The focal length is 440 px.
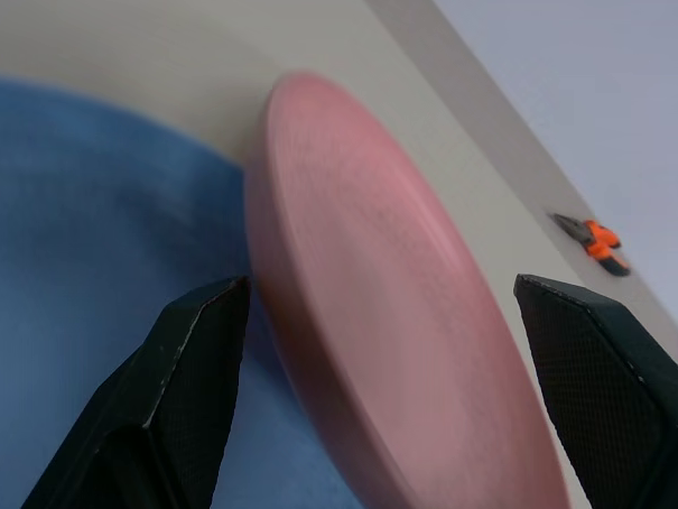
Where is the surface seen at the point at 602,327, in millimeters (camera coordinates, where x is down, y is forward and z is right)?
(12, 71, 43)

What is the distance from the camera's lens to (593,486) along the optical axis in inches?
2.82

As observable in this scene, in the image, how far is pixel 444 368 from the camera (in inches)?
7.91

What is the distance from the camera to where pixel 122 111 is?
135 mm

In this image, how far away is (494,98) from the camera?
521 mm

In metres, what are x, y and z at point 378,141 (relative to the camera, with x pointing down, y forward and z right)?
(-0.060, 0.236, 0.021)

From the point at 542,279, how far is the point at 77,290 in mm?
111

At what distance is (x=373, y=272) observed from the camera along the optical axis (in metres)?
0.196

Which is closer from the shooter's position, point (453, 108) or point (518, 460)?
point (518, 460)

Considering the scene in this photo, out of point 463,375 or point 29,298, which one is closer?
point 29,298

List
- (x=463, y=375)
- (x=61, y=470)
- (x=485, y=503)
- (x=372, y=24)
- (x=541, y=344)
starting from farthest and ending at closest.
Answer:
(x=372, y=24) → (x=463, y=375) → (x=485, y=503) → (x=541, y=344) → (x=61, y=470)

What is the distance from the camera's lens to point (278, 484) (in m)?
0.113

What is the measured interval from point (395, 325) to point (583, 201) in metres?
0.498

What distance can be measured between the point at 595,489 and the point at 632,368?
0.023m

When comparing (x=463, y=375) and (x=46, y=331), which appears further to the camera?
(x=463, y=375)

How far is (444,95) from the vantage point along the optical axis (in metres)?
0.407

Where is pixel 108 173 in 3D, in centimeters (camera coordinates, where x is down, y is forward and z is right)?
(-2.3, 12.8, -6.6)

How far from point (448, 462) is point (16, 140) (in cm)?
17.1

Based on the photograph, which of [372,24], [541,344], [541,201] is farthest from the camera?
[541,201]

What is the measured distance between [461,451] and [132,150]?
15.9 centimetres

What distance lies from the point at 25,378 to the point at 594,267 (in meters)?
0.540

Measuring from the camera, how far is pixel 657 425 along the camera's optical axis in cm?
5.8

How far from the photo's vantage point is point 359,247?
195 millimetres
